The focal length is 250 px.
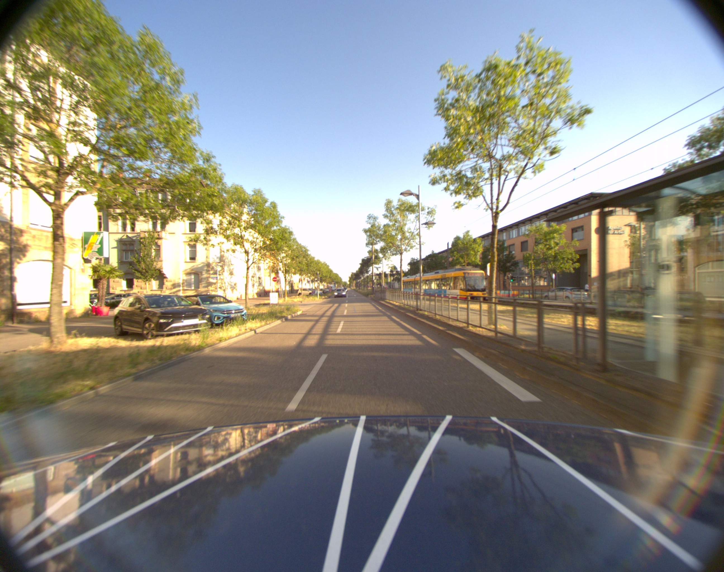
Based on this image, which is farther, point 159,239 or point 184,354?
point 159,239

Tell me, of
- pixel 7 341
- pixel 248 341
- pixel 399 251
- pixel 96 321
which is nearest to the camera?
pixel 248 341

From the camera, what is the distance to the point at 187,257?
3218 centimetres

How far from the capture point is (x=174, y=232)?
31706mm

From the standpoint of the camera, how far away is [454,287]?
24.2 m

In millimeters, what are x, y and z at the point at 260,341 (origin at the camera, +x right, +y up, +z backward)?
(-3362, -1719, -8309)

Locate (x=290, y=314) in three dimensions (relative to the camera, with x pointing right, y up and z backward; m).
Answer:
(-4.27, -1.54, -14.97)

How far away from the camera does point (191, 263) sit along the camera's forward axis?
32.2 meters

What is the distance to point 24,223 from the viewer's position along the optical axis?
1290 centimetres

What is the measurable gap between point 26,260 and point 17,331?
406 cm

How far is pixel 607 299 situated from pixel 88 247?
77.8 ft

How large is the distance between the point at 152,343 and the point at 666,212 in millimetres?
11840

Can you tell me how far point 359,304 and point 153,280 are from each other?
27.2 meters

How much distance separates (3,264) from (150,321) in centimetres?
1101

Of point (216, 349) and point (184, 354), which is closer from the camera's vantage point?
point (184, 354)

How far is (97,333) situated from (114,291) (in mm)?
27681

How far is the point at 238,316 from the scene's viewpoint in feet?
36.8

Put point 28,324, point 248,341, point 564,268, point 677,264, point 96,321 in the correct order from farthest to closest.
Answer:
point 564,268 > point 96,321 > point 28,324 > point 248,341 > point 677,264

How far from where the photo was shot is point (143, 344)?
8.59 meters

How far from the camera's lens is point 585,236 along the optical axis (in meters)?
36.2

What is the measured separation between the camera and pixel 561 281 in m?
42.1

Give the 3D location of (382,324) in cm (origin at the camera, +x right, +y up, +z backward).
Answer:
(81, -155, -1099)
